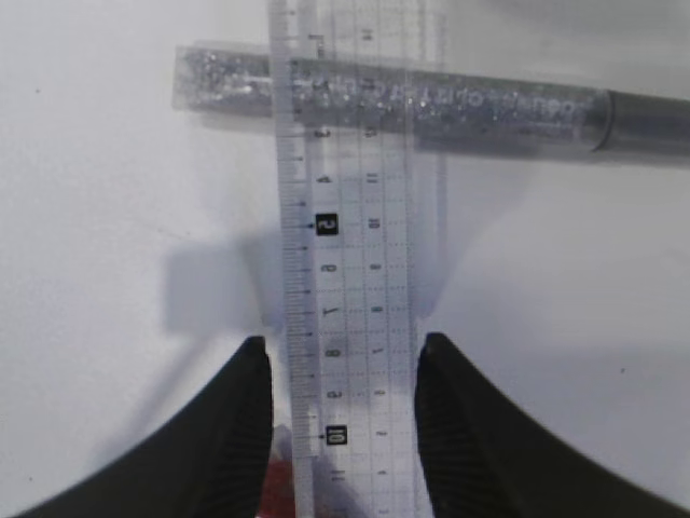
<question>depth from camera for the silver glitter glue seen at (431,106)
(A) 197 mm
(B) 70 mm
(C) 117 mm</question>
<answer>(C)</answer>
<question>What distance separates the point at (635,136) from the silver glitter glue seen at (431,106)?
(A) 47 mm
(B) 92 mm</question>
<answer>(A)</answer>
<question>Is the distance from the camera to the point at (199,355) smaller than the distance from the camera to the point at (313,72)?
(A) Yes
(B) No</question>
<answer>(B)</answer>
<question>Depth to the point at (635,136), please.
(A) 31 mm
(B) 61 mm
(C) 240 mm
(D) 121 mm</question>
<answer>(D)</answer>
